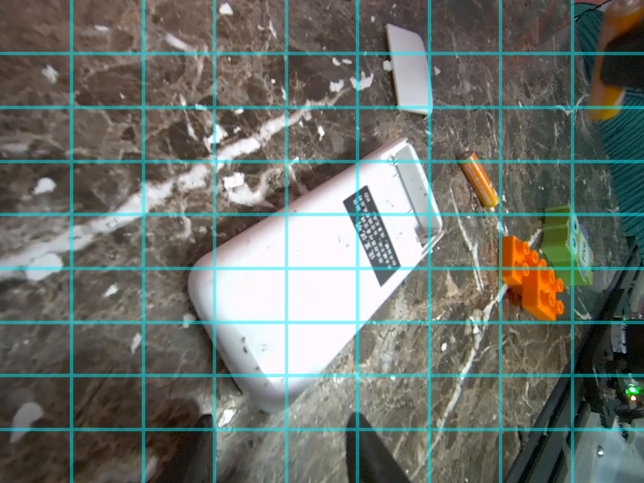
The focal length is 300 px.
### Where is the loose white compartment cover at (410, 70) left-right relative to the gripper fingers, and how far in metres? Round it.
right by 0.08 m

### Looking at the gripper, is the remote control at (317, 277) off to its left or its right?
right

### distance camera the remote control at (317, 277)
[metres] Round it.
0.11 m

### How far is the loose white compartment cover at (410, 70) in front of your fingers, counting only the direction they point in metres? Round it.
0.15 m

